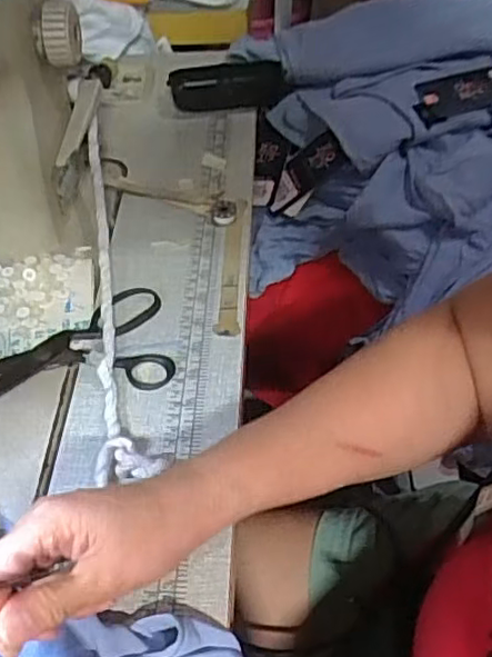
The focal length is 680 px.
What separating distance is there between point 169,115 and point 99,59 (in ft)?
0.50

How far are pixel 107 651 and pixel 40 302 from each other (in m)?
0.28

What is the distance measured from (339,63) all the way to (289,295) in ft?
0.83

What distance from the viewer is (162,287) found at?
20.30 inches

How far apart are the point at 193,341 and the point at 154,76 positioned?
0.39m

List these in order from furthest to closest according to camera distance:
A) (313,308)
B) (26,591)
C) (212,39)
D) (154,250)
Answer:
(212,39) → (313,308) → (154,250) → (26,591)

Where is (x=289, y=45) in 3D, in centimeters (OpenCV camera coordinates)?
(4.6, -30.8, 79.1)

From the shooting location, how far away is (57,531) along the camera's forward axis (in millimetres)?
285

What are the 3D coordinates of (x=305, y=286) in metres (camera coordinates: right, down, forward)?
(0.061, -0.042, 0.722)

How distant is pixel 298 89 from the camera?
0.76m

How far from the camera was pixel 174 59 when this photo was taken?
0.81m

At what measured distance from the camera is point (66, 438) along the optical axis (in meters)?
0.42

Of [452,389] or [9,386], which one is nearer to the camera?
[452,389]

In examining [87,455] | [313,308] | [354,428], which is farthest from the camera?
[313,308]

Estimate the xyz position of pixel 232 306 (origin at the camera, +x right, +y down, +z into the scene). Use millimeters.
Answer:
(-10, -15, 502)

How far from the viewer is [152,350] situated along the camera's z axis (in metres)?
0.47

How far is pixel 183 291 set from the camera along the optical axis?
0.51 meters

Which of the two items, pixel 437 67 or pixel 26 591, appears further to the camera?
pixel 437 67

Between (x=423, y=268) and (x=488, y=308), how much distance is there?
0.27 meters

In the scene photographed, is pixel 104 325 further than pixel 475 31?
No

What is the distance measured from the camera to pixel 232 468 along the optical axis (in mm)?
332

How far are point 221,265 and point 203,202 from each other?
8.3cm

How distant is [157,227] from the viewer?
571mm
